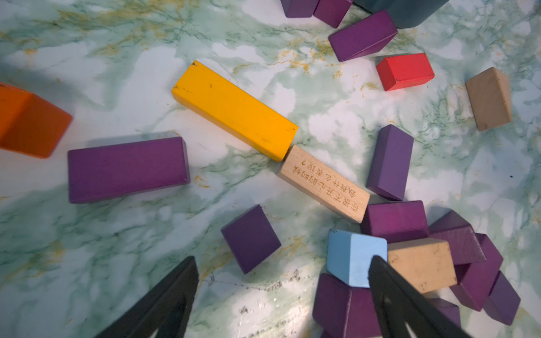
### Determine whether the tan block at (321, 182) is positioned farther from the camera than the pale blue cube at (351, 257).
Yes.

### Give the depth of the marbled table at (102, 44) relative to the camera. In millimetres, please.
138mm.

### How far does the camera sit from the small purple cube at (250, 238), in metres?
0.125m.

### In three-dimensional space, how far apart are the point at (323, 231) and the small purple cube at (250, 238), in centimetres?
6.3cm.

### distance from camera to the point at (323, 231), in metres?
0.155m.

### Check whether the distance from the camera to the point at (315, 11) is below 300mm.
Yes.

